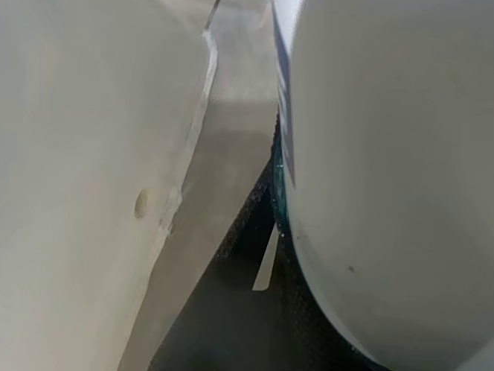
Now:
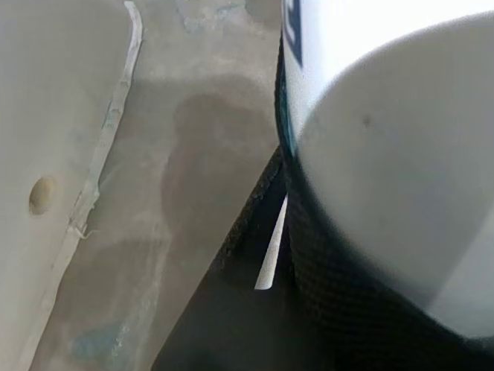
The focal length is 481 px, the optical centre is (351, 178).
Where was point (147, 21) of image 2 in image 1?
[222, 49]
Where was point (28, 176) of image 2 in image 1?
[133, 187]
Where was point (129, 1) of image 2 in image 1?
[206, 31]
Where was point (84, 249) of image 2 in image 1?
[169, 245]
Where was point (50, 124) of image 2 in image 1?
[150, 143]
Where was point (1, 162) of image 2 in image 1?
[117, 177]
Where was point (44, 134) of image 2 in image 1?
[145, 152]
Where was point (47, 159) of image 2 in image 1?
[147, 171]
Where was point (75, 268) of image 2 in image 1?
[162, 260]
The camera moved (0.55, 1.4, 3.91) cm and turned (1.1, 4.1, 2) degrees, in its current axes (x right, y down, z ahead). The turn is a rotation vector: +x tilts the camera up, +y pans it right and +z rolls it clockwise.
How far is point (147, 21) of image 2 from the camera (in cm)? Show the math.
In image 1: (222, 49)
Lens distortion: small
Corrected for the turn = (222, 49) rotated by (-1.1, -4.1, -2) degrees = (181, 61)
Parallax in y = 61 − 21 = 40 px
Pixels from centre = 61 − 178 = -117 px
Depth = (focal length × move down − pixels from centre × move ahead) / parallax = (481 × 1.4 − (-117) × 3.91) / 40 = (673.4 − (-457.47)) / 40 = 1130.87 / 40 = 28.3 cm
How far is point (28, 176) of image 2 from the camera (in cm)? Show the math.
In image 1: (133, 187)
Lens distortion: small
Corrected for the turn = (133, 187) rotated by (-1.1, -4.1, -2) degrees = (91, 205)
Parallax in x = 91 − 28 = 63 px
Pixels from centre = 91 − 351 = -260 px
Depth = (focal length × move right − pixels from centre × move ahead) / parallax = (481 × 0.55 − (-260) × 3.91) / 63 = (264.55 − (-1016.6)) / 63 = 1281.15 / 63 = 20.3 cm
